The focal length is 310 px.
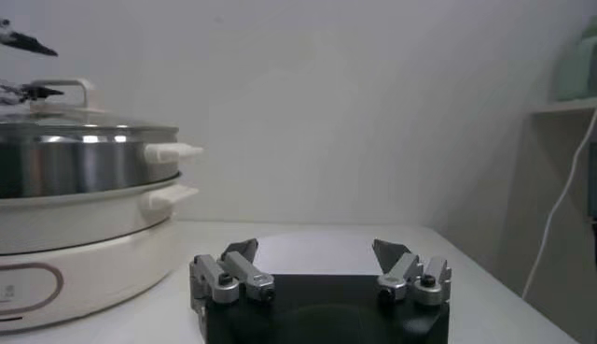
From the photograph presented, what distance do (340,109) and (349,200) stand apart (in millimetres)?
214

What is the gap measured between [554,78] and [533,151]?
0.552ft

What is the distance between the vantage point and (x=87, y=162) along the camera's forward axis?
1.071ft

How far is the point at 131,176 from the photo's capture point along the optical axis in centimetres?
36.5

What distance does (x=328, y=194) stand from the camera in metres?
0.73

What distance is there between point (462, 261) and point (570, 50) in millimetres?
546

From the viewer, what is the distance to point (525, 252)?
0.75 meters

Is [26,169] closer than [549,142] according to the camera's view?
Yes

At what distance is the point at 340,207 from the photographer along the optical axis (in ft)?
2.42

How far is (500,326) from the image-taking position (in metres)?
0.35

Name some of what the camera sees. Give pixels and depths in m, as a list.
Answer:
- steamer (84, 201): 0.330 m

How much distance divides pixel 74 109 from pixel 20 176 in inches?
5.38

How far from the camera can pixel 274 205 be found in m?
0.74

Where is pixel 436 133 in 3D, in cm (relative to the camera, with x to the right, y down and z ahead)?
(31.1, -9.3, 70.6)

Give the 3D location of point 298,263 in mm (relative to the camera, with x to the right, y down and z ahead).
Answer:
(-5, 146, 498)

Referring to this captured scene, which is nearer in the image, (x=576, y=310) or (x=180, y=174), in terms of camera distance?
(x=180, y=174)

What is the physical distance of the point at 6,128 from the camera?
292mm
